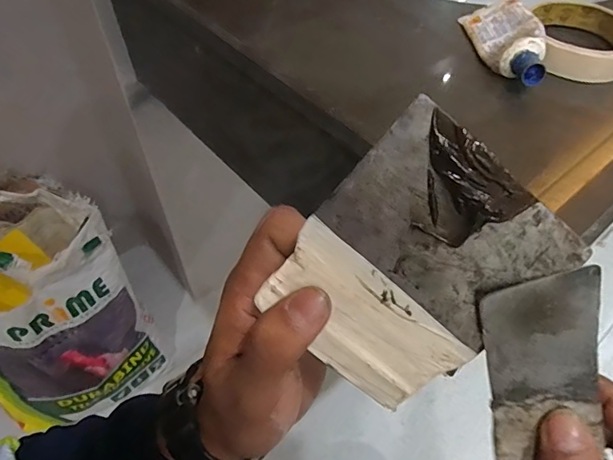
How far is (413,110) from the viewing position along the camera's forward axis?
0.151m

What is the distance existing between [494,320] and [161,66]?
1.841 ft

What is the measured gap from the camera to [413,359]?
0.186m

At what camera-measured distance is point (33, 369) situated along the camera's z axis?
720 mm

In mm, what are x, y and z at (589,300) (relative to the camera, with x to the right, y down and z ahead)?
(110, 27, 168)

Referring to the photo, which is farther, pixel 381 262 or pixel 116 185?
pixel 116 185

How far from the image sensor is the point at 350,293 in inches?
7.04

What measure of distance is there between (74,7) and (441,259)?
0.945 m

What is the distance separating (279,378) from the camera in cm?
18.1

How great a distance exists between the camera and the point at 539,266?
0.543ft

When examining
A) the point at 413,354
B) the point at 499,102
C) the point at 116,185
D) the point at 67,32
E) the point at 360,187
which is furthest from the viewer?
the point at 116,185

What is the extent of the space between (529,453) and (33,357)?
2.409 feet

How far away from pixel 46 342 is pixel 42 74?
1.630 feet

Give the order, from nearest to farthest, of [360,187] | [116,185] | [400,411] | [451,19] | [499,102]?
[360,187]
[499,102]
[451,19]
[400,411]
[116,185]

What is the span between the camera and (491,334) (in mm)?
173

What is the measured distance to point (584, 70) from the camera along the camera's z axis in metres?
0.307

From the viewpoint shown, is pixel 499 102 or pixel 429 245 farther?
pixel 499 102

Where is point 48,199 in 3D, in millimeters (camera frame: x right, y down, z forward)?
(-418, -50, 739)

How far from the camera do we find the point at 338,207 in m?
0.167

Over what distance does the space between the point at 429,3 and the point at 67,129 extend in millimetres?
837

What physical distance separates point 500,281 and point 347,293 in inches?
2.34

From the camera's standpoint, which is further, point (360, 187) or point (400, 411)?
point (400, 411)

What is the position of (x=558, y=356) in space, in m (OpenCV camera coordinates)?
(0.102, 0.051, 0.175)
